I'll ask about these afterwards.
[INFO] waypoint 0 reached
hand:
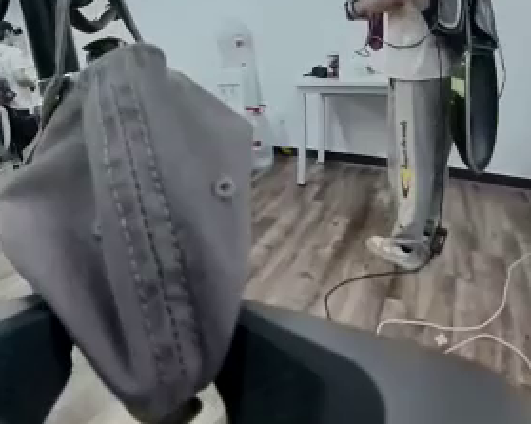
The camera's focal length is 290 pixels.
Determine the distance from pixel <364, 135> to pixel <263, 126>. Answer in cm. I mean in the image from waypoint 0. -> approx. 90 centimeters
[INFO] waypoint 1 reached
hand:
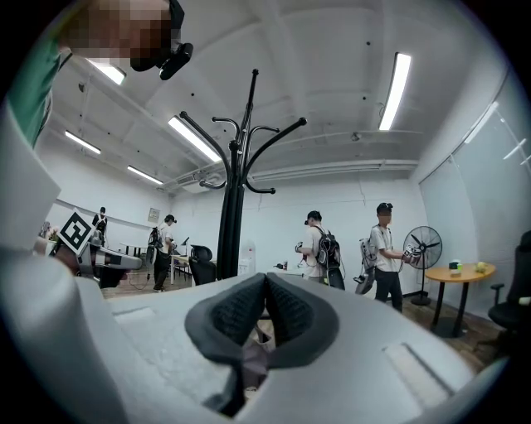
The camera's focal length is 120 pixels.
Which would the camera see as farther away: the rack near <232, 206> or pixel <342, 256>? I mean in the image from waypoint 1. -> pixel <342, 256>
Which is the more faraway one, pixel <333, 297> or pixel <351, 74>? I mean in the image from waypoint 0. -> pixel <351, 74>
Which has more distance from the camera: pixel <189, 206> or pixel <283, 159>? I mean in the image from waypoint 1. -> pixel <189, 206>
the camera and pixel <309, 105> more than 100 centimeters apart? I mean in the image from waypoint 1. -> yes
